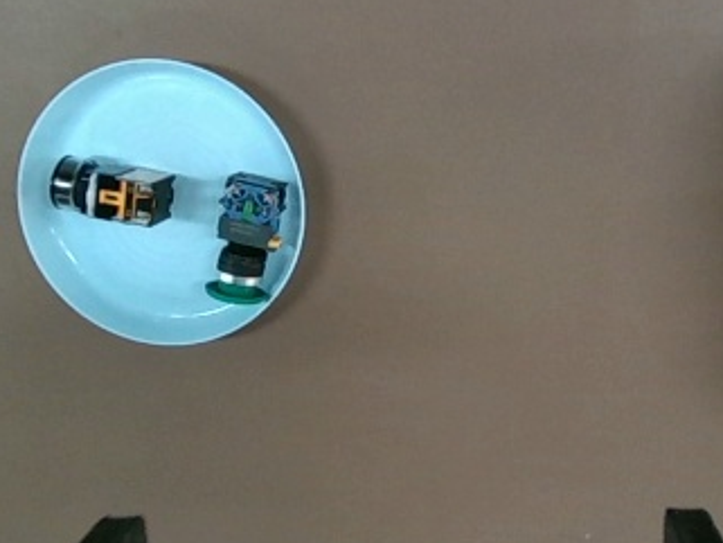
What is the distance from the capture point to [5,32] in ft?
1.87

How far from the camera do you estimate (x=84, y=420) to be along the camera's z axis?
25.07 inches

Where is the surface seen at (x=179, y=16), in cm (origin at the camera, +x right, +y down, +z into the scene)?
(-11.3, -15.9, 54.8)

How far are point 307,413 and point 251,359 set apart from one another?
53 mm

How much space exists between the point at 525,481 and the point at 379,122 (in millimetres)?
261

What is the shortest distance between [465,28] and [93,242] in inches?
11.02

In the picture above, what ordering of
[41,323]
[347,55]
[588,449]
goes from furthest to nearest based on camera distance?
[41,323] → [588,449] → [347,55]

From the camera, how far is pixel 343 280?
0.58m

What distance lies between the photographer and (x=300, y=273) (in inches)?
22.90

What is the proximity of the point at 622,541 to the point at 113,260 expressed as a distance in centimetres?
39.2

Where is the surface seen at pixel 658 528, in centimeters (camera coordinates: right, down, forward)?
(20.3, 17.5, 59.0)

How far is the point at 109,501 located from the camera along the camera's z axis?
2.138 feet

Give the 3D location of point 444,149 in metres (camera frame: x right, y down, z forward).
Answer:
(0.053, -0.077, 0.543)

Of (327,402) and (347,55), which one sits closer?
(347,55)

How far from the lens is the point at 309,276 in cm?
58.1

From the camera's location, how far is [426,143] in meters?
0.54

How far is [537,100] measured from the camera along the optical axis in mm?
525

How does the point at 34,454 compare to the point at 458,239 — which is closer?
the point at 458,239

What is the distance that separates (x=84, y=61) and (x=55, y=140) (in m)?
0.05

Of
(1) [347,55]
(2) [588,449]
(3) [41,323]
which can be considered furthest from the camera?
(3) [41,323]

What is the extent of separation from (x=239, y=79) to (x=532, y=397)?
28.0 centimetres

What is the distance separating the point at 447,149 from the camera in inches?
21.38

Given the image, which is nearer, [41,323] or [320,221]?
[320,221]
